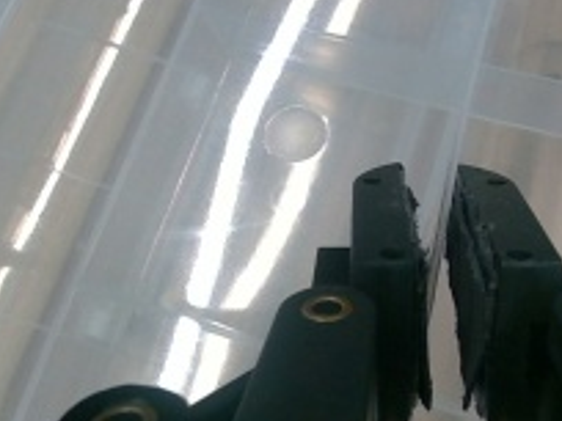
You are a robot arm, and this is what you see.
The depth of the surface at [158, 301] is 11.3 in.
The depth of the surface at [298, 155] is 11.1 in.
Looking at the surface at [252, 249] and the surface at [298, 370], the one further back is the surface at [252, 249].
